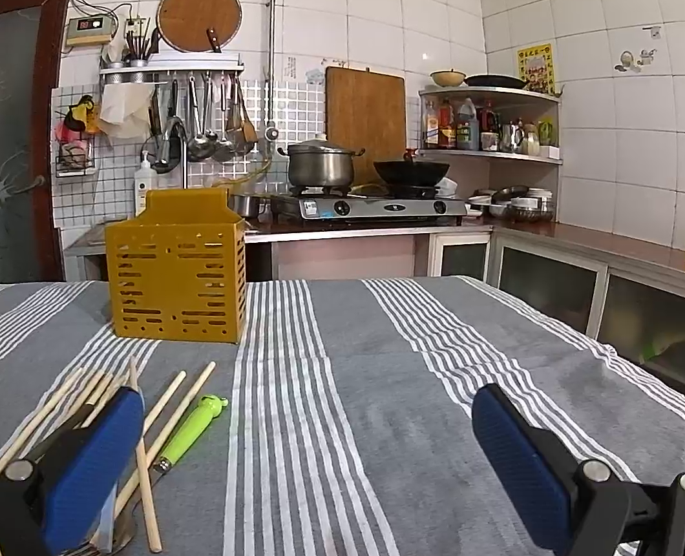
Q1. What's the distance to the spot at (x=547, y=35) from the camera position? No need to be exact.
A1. Approximately 1.61m

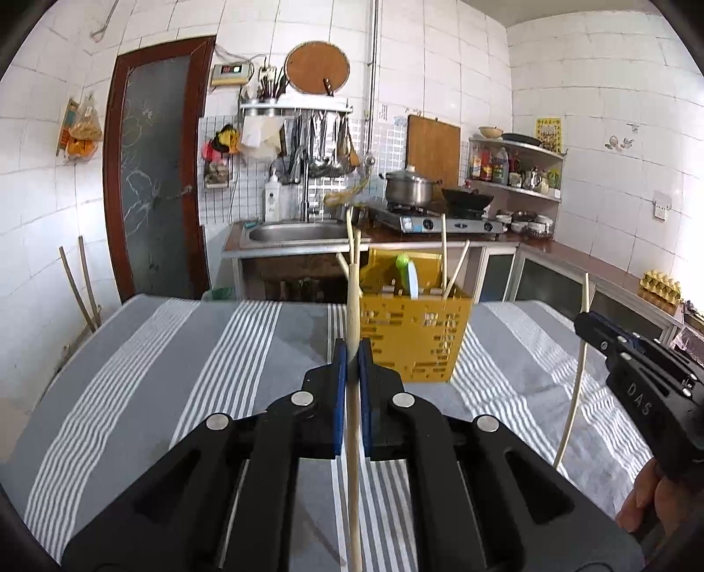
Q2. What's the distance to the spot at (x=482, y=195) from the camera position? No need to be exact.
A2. Approximately 1.30m

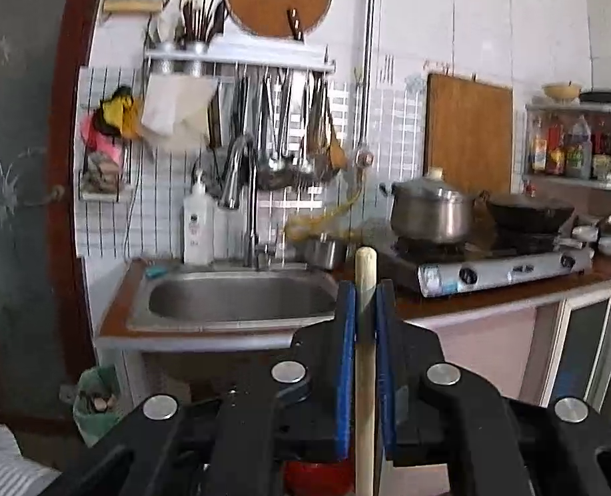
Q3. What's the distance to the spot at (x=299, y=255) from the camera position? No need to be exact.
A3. Approximately 1.31m

